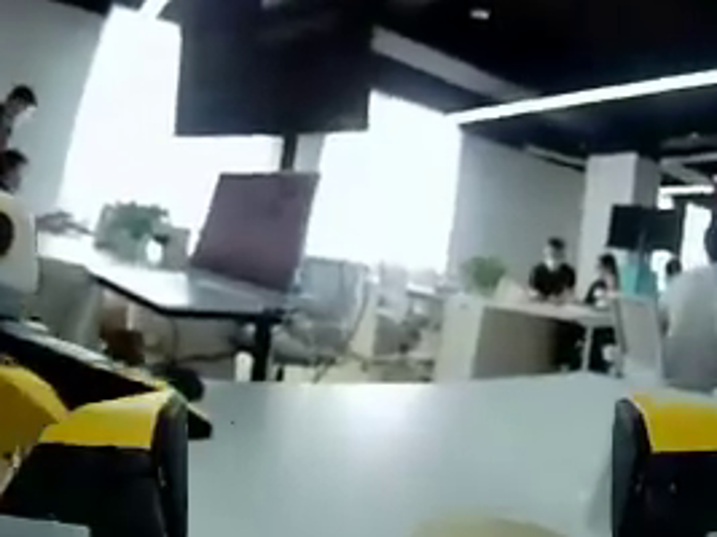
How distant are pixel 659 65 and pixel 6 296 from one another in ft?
17.244

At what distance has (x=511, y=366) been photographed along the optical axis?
465.3 centimetres

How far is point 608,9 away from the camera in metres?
3.653

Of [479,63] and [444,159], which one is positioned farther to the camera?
[444,159]

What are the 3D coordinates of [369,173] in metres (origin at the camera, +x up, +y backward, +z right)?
(1.001, -5.911, 0.114)

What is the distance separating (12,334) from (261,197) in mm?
923

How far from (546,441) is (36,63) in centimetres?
510.5

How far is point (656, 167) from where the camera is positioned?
6042mm

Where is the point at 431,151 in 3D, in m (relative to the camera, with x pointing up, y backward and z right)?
(1.297, -6.204, 0.810)

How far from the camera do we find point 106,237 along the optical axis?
3.004 m

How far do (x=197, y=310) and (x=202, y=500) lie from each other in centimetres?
46.4

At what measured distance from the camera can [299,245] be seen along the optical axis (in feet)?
3.401

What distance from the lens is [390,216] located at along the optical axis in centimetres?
599.4

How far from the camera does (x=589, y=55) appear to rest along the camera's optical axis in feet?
14.713

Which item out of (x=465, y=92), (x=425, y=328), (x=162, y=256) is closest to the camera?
(x=162, y=256)

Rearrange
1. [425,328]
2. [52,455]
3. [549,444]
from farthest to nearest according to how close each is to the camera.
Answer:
[425,328]
[549,444]
[52,455]

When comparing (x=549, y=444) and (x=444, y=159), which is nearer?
(x=549, y=444)

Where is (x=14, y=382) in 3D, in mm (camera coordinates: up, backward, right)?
(-42, -156, -108)

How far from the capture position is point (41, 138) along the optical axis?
432.7 centimetres

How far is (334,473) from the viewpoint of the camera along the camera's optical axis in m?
0.562

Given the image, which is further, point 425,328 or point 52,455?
point 425,328

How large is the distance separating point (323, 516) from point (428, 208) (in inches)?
229.84

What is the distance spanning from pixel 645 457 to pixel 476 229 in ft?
21.060
